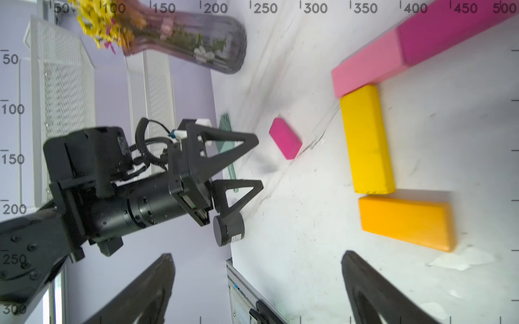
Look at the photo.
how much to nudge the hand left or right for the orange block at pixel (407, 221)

About 4.6 inches right.

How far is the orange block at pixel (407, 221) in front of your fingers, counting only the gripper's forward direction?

Estimated 1.7 inches.

